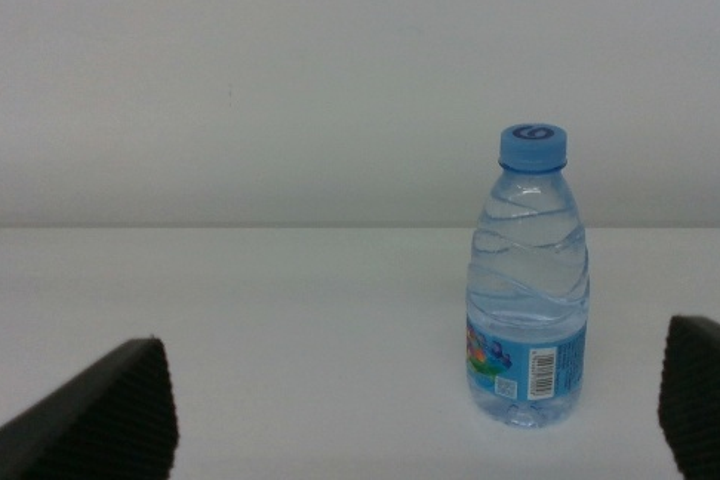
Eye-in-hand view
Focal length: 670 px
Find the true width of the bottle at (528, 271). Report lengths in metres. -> 0.062 metres.
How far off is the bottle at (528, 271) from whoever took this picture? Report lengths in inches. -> 13.2 inches.
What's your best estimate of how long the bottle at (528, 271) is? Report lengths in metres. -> 0.166 metres.
